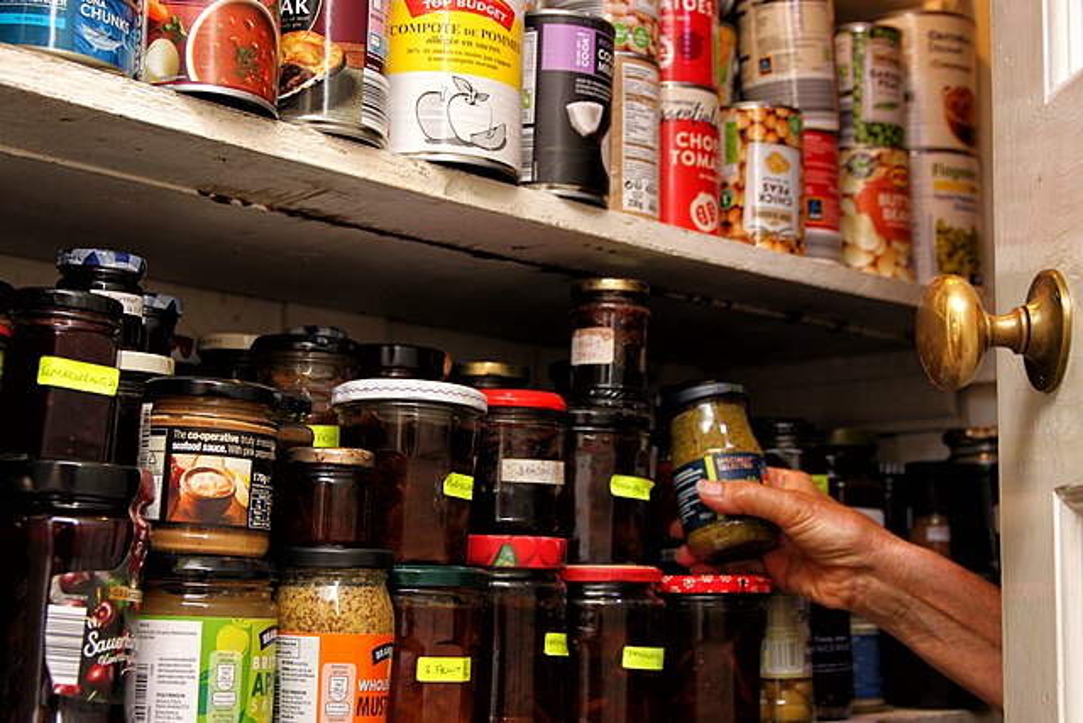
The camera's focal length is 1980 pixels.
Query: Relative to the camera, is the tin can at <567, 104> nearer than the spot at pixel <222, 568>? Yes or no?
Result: no
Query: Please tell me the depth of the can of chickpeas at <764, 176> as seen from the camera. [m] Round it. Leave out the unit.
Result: 1.4
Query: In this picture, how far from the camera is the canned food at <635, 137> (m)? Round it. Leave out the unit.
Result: 1.3
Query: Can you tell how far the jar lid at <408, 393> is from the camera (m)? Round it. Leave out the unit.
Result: 1.2
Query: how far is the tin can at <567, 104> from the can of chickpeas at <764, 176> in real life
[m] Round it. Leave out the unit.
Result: 0.2
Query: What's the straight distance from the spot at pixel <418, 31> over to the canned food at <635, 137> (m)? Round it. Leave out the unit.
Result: 0.2
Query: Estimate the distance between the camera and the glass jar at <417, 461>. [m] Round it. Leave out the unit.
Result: 1.2
